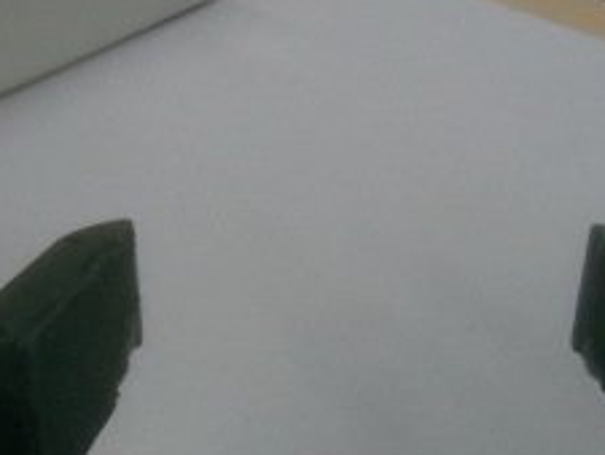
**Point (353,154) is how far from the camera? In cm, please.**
30.3 cm

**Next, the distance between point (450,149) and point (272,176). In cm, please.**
9.3 cm

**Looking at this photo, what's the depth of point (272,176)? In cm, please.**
29.5 cm

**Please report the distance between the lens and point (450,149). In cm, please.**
30.2 cm

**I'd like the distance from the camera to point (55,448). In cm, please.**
7.0 cm

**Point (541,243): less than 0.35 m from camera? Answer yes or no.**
yes

